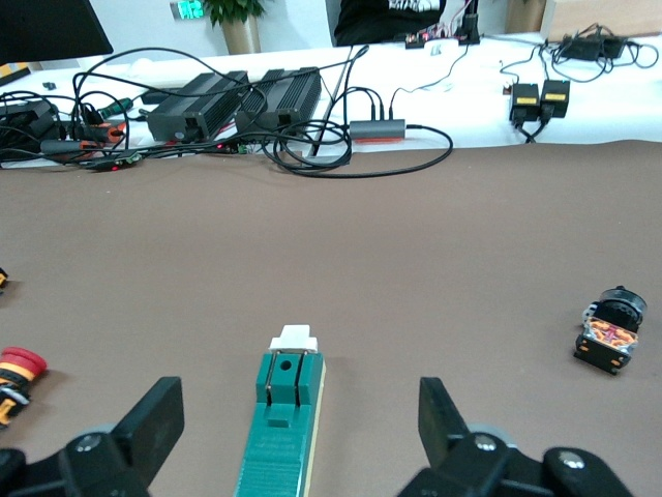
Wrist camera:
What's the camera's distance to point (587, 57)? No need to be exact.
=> 89 centimetres
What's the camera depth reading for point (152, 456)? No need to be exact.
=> 12 centimetres
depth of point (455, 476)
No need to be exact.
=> 9 centimetres
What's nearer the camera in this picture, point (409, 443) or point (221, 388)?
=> Point (409, 443)
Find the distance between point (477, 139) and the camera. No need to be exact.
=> 66 centimetres
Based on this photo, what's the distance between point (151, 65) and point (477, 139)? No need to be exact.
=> 99 centimetres
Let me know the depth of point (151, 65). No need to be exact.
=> 117 centimetres
